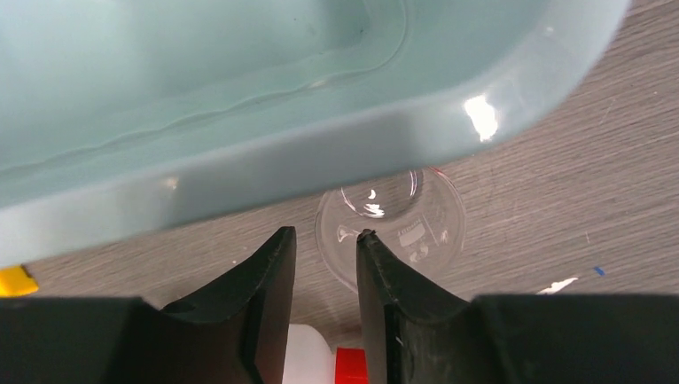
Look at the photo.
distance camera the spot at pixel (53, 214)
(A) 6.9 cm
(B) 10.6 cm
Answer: A
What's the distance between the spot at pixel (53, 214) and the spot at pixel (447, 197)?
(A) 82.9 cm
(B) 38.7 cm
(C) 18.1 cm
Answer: C
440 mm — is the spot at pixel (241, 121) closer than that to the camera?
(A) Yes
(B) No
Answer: A
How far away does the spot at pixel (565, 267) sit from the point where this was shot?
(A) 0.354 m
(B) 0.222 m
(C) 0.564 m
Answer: B
